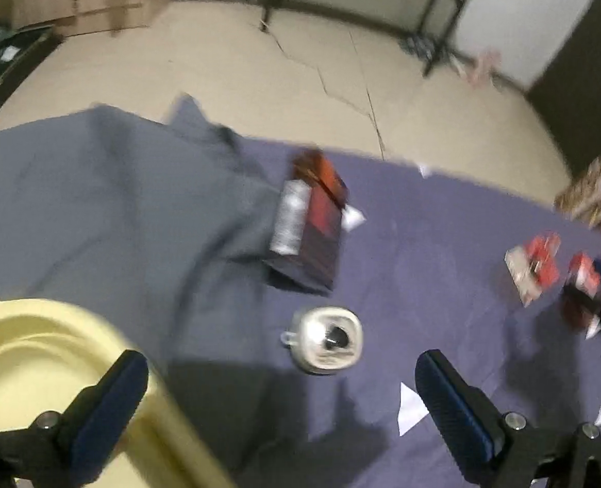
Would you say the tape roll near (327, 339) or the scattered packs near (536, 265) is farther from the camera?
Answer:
the scattered packs
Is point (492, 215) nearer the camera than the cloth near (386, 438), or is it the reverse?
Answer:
the cloth near (386, 438)
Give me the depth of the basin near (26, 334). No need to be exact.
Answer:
15 cm
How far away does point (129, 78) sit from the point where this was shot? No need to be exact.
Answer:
97 cm
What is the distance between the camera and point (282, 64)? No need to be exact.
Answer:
120 cm
